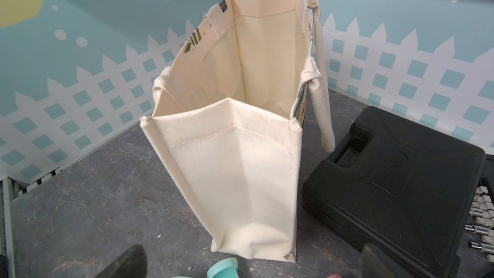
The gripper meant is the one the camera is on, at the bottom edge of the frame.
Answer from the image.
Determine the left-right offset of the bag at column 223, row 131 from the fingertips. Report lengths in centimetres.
2.6 centimetres to the left
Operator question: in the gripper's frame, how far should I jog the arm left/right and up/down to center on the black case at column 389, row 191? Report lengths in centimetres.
18.9 centimetres to the right and 11.6 centimetres down
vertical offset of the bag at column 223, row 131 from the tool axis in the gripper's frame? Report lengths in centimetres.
1.4 centimetres up
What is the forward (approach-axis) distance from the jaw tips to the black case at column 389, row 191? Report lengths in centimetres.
18.6 centimetres
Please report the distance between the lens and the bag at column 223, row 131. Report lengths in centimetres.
17.4 centimetres
